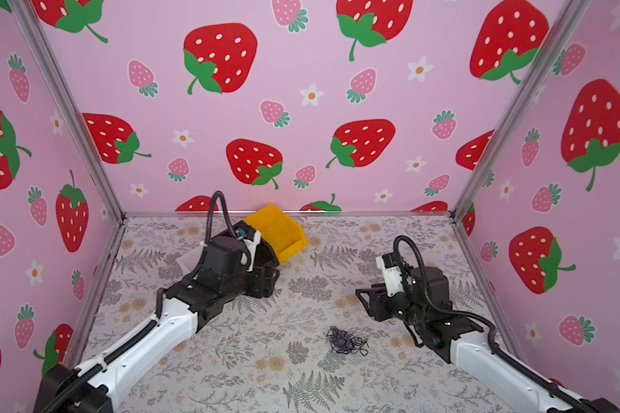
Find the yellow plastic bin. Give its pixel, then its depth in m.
(287, 236), 1.104 m
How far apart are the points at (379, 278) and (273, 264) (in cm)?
32.1
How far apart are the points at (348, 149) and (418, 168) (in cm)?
24.2
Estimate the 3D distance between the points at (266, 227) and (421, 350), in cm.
57.7
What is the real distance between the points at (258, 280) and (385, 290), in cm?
27.6
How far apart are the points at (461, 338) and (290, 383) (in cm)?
42.6
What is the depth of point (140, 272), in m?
1.088
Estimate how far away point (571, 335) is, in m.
0.802
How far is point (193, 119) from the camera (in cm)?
100.7
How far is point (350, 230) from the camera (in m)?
1.197
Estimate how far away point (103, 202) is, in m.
1.187
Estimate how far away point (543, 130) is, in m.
0.901
